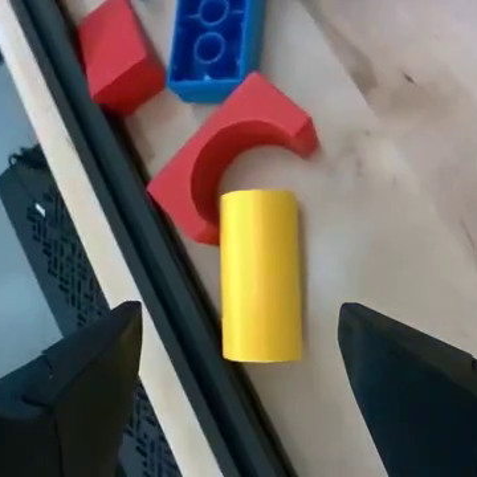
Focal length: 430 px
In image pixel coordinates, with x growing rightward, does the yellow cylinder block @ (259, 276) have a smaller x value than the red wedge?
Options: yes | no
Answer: no
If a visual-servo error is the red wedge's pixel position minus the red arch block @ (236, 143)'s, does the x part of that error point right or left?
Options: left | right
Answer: left
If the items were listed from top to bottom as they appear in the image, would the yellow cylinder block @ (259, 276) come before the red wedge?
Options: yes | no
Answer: no
